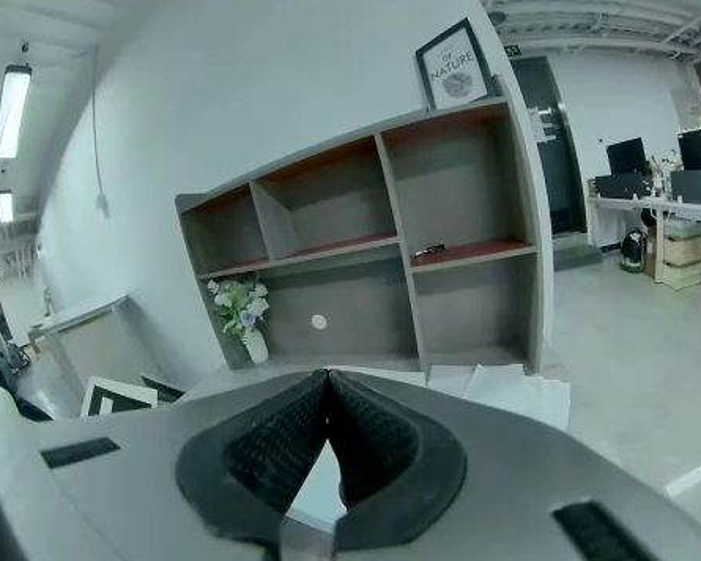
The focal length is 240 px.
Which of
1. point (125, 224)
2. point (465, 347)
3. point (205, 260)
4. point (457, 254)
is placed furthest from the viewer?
point (125, 224)

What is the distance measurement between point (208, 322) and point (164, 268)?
0.34 meters

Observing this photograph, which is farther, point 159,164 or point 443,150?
point 159,164

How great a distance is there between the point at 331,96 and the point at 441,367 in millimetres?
735

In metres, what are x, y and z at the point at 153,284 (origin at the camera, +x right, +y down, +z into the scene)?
(-0.985, 0.041, 0.977)

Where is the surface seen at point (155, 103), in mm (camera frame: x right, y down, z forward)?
(-829, -742, 655)

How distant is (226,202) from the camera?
65.1 centimetres

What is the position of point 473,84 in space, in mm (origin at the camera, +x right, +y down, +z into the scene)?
(250, -375, 349)

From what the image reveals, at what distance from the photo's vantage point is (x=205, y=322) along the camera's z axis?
915 mm

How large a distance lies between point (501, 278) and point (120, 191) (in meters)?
1.67

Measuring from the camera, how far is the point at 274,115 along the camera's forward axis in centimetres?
55.5

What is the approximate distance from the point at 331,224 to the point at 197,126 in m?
0.62

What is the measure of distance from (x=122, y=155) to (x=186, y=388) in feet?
4.47

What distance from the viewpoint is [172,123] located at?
0.66 metres

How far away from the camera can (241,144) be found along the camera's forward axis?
60.9 centimetres

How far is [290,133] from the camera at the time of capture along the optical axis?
1.838ft

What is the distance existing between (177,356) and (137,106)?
1313mm

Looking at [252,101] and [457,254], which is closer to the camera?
[457,254]

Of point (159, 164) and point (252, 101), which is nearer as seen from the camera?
point (252, 101)

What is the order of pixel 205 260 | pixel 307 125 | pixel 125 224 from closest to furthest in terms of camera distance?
1. pixel 307 125
2. pixel 205 260
3. pixel 125 224

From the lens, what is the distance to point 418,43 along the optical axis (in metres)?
0.40

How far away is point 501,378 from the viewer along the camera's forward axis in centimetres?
46.2

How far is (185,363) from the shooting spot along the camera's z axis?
1098 millimetres
